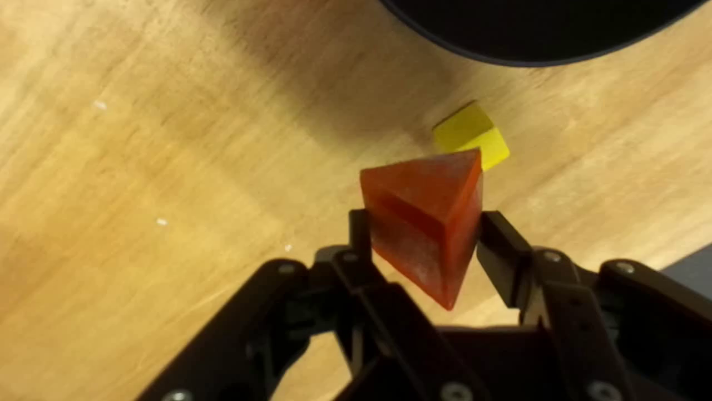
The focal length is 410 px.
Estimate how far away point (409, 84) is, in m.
0.211
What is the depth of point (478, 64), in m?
0.209
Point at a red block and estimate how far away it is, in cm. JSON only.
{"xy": [414, 214], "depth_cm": 13.6}
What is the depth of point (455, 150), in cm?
21.5
